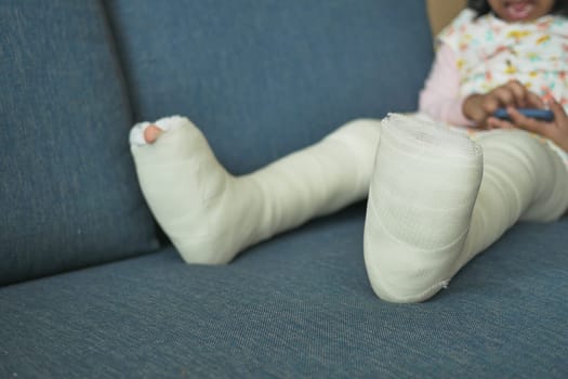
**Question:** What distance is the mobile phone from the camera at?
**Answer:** About 1.68 m.

